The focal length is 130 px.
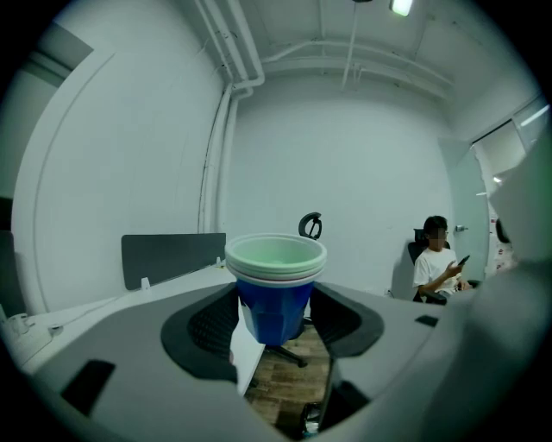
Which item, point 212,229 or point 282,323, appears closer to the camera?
point 282,323

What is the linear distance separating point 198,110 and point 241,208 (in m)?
0.994

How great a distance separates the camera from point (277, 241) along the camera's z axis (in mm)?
104

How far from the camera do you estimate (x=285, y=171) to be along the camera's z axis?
50.48 inches

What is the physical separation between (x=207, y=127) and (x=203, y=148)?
23.2cm

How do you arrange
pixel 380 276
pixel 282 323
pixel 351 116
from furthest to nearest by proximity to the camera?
pixel 351 116
pixel 380 276
pixel 282 323

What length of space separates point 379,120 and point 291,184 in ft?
4.973

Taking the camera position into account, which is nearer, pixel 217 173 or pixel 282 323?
pixel 282 323

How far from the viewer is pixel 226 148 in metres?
1.219

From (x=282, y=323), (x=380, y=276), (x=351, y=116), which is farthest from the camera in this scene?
(x=351, y=116)

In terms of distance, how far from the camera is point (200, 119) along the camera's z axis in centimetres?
86.5

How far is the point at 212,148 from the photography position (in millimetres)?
1013

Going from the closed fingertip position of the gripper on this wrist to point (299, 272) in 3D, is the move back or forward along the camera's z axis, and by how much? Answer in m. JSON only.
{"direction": "back", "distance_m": 0.046}

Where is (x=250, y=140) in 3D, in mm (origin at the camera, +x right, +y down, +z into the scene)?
(-275, -934, 1349)

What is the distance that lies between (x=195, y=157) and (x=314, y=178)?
109.3cm

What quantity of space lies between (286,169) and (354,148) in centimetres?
81.8

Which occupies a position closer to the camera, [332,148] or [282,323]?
[282,323]

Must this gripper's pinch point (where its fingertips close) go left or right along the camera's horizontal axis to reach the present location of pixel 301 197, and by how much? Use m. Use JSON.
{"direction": "right", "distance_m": 0.256}

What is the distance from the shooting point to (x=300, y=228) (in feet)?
2.231

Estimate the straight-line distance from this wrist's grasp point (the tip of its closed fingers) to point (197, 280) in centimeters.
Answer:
72.6

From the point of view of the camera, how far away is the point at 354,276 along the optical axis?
1.136 m

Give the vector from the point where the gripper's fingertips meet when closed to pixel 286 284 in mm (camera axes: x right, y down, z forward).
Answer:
(-2, -22, -50)

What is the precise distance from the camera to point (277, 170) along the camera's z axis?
1.292 metres

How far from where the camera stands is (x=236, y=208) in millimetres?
1302

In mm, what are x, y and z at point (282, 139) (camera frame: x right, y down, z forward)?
(89, -912, 1310)

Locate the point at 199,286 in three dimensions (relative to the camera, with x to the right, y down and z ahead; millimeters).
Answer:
(-377, 328, 565)

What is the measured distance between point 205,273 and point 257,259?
844 mm
